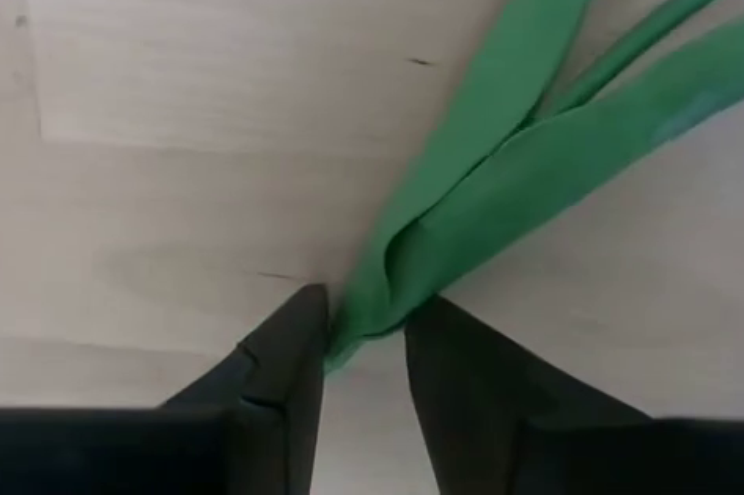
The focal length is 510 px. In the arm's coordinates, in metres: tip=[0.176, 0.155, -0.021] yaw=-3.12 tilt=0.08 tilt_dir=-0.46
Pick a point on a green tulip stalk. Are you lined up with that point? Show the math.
Green tulip stalk: at (505, 165)
Spot straight below the gripper: (368, 302)
Error right in the image ≈ 0.026 m
Error up in the image ≈ 0.031 m
Image right, in the arm's axes = (cos(yaw), sin(yaw)) = (cos(-3.12), sin(-3.12)) = (-1.000, -0.022)
Image up, in the arm's axes = (-sin(yaw), cos(yaw)) = (0.022, -1.000)
Move = error right × image right + error up × image up = 0.026 × (-1.000, -0.022) + 0.031 × (0.022, -1.000) = (-0.025, -0.032) m
Target = tip + move = (0.176, 0.155) + (-0.025, -0.032) = (0.151, 0.123) m
Length of the move = √((-0.025)² + (-0.032)²) = 0.041 m
Lined up (within 0.02 m)? 0.041 ≥ 0.02, so no
